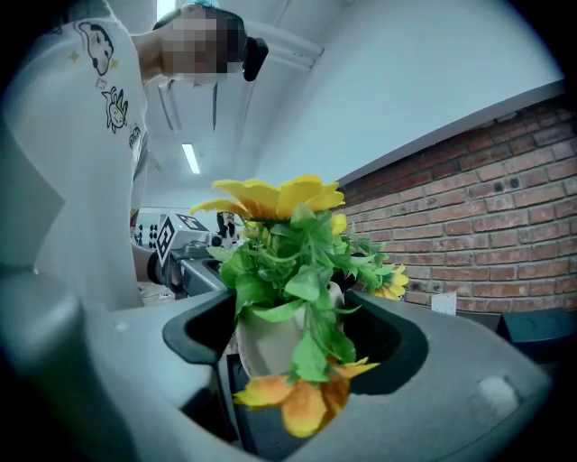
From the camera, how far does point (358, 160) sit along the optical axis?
58.6cm

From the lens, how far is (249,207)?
71mm

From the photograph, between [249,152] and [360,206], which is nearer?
[360,206]

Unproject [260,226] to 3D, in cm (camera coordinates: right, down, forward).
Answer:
(-1.6, 0.0, 7.6)

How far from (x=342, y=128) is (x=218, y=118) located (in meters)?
2.123

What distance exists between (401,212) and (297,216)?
2.232 ft

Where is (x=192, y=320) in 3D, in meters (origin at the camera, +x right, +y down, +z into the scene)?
(-0.041, 0.040, 0.044)

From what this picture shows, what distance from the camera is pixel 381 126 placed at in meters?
0.448

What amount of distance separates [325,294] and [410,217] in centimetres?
66.1

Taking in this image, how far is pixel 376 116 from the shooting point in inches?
18.11

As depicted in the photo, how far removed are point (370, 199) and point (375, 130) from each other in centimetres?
34.9

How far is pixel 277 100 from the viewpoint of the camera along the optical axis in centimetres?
150.5

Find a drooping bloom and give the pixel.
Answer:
(302, 401)

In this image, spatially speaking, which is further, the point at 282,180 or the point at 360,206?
the point at 282,180

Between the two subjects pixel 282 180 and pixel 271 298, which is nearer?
pixel 271 298

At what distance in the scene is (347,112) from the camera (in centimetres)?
60.5

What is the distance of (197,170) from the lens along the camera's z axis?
2.687m

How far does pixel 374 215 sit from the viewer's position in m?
0.648
